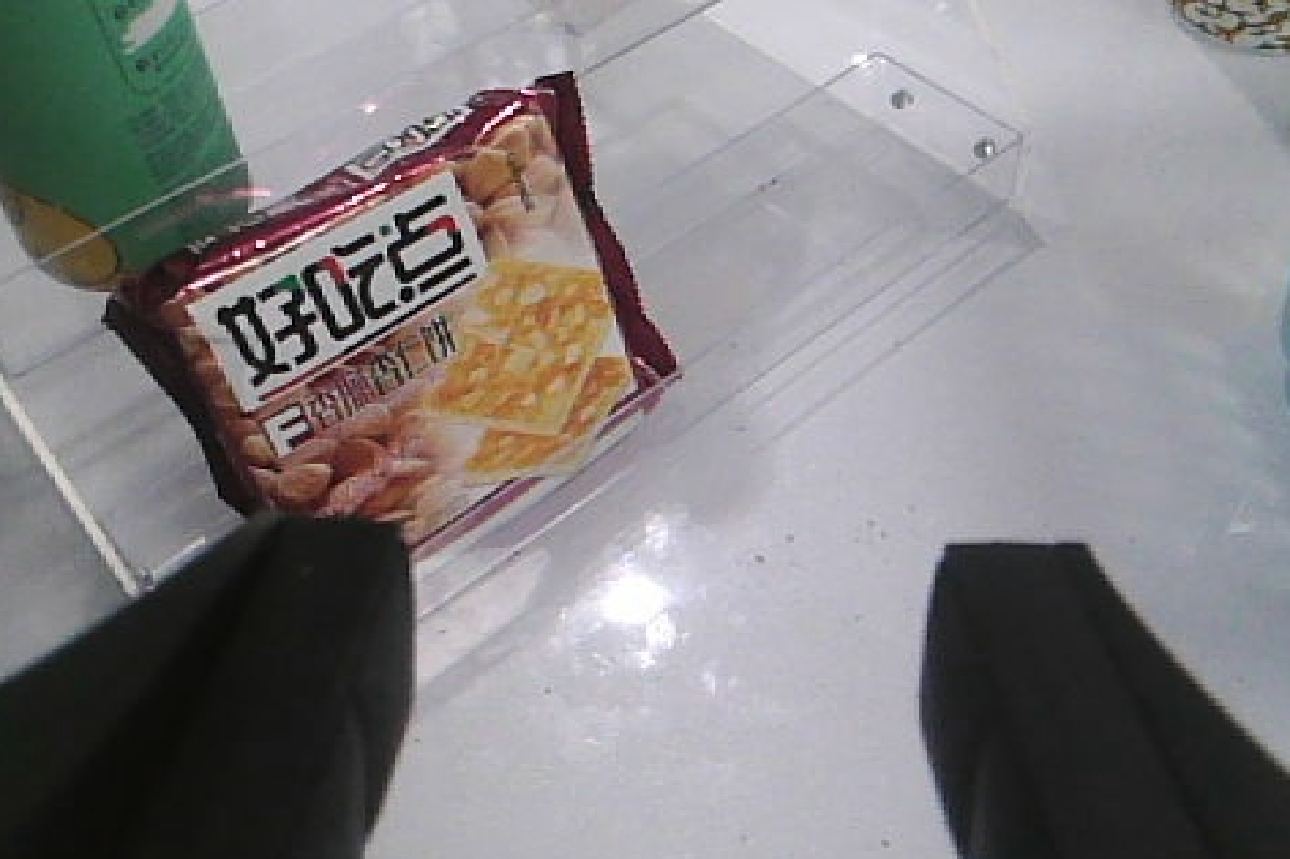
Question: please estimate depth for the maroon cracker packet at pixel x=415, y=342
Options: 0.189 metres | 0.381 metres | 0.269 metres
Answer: 0.381 metres

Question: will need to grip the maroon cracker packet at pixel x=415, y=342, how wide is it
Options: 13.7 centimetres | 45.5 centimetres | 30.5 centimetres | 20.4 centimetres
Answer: 13.7 centimetres

